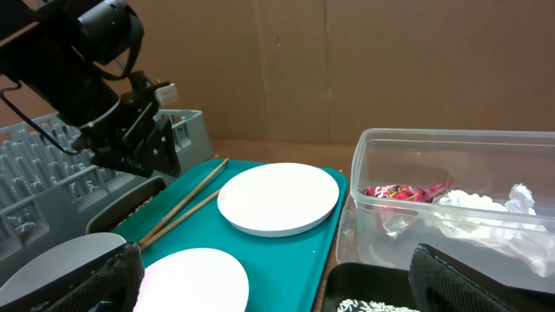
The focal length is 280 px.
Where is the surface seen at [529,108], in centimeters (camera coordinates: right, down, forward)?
(43.6, -7.9, 47.7)

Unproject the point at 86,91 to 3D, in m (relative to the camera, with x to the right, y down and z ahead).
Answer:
(-0.193, -0.065, 0.285)

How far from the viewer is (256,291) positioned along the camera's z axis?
0.30 metres

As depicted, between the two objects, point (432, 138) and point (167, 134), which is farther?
point (432, 138)

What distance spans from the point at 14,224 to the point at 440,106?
0.67 metres

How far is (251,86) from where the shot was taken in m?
0.65

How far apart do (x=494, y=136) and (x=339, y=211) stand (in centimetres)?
22.2

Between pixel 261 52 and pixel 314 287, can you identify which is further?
pixel 261 52

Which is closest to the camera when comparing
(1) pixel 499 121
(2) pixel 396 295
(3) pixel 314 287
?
(2) pixel 396 295

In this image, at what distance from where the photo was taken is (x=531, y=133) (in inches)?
13.75

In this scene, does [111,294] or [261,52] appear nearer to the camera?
[111,294]

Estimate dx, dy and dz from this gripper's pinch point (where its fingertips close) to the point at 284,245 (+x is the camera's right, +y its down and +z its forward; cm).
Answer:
(1.2, 8.1, 26.3)

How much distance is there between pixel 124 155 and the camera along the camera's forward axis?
1.056 ft

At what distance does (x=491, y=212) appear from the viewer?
227 millimetres

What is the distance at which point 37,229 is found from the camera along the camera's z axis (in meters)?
0.35

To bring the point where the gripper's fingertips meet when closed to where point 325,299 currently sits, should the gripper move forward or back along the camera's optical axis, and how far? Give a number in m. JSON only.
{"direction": "forward", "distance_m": 0.163}

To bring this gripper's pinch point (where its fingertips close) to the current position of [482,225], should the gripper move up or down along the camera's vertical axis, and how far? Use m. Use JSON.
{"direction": "down", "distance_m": 0.025}

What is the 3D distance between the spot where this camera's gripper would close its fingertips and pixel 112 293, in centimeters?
4.9

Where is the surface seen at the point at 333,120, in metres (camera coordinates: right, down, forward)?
(0.128, -0.074, 0.616)

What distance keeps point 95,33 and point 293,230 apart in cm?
31.0

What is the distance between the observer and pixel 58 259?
324 mm

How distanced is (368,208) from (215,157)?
1.439ft

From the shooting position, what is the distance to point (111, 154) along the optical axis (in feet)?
1.06

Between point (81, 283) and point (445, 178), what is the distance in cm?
45.0

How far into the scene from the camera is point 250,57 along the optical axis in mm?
621

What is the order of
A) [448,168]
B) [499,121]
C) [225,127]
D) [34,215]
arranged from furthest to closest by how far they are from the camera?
[225,127] > [499,121] > [448,168] > [34,215]

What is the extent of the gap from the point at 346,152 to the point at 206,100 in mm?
370
